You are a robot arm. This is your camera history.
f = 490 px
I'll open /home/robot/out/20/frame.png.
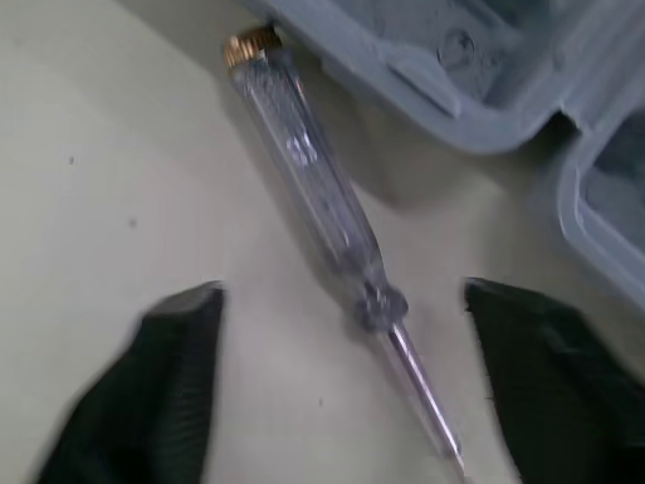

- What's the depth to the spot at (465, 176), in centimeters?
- around 11.3 cm
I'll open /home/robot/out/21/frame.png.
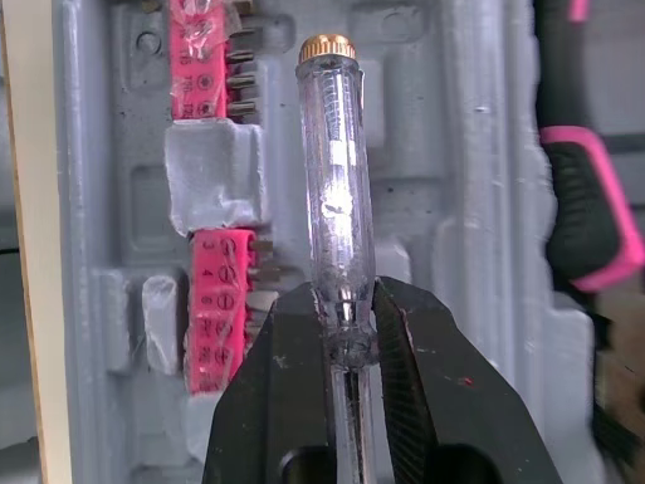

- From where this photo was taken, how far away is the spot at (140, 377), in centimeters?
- around 14.3 cm
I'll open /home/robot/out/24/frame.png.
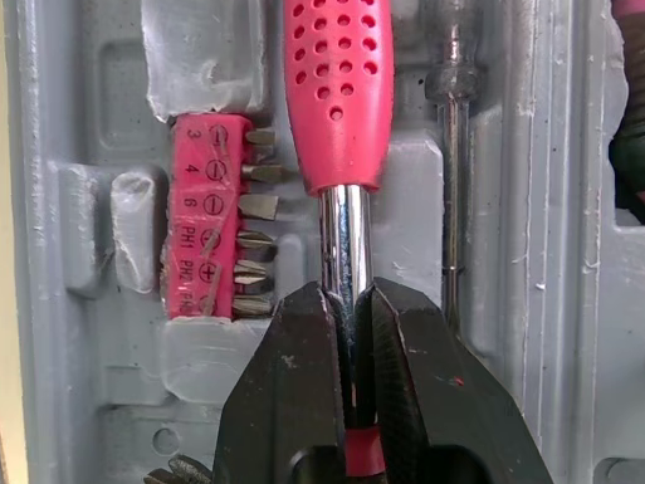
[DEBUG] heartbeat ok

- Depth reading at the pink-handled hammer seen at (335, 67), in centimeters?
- around 9.5 cm
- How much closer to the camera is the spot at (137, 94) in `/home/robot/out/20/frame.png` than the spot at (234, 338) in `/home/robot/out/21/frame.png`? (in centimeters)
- 2.9 cm
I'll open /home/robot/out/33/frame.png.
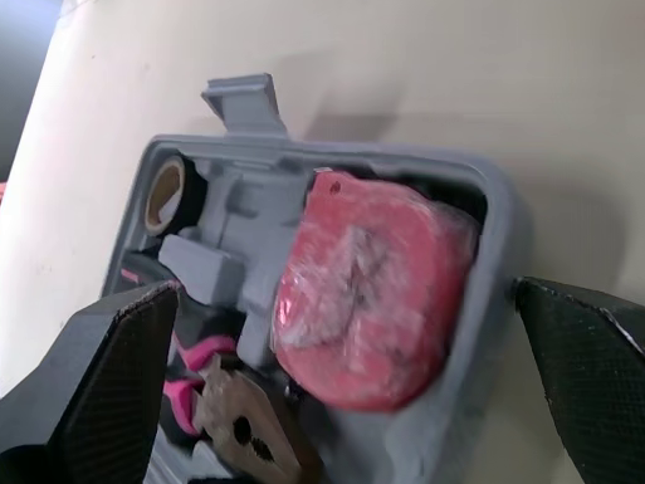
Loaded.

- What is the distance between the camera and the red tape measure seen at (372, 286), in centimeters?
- around 11.1 cm
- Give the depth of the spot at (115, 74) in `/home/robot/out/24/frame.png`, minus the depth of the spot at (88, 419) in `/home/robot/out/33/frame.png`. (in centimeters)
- 6.2 cm
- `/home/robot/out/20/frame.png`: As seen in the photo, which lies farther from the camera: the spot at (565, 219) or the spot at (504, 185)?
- the spot at (504, 185)
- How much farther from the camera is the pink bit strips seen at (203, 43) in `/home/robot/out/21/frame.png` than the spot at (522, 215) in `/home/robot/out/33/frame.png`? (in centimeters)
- 3.6 cm
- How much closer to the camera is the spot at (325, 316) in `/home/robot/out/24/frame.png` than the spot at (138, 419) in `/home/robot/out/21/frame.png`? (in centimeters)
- 6.0 cm
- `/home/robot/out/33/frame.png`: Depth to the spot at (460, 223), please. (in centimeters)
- around 10.2 cm
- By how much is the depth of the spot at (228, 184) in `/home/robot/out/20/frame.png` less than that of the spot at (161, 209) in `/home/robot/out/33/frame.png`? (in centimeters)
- 11.3 cm
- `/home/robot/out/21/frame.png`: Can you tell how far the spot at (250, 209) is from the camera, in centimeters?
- around 14.1 cm
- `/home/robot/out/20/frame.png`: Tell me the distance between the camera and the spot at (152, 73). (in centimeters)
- around 10.8 cm
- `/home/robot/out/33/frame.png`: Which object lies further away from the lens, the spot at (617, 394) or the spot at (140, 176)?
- the spot at (140, 176)
